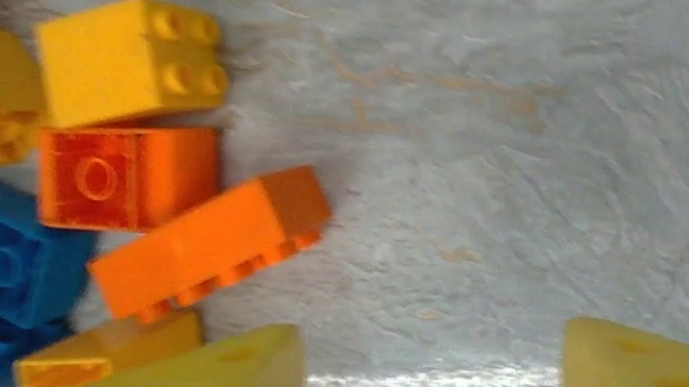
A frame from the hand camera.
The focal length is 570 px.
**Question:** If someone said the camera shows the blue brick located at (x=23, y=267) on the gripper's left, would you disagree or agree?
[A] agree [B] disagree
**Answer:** A

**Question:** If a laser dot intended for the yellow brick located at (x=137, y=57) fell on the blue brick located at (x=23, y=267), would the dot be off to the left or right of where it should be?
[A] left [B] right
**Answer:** A

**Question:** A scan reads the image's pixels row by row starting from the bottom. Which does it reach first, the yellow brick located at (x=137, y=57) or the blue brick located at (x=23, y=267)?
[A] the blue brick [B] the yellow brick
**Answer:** A

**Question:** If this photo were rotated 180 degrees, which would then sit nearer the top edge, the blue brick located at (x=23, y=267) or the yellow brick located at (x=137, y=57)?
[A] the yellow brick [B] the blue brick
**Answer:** B

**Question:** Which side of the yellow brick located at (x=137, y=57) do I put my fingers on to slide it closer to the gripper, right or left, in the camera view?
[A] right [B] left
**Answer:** B

